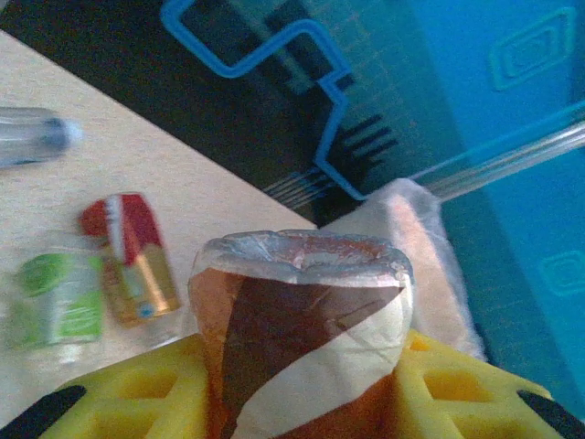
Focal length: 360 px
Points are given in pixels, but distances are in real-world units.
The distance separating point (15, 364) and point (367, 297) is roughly thirty-five centimetres.
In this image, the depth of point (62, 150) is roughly thirty-eight centimetres.
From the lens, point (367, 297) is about seven centimetres away.
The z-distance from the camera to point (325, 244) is nine centimetres.
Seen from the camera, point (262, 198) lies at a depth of seventy-seven centimetres.
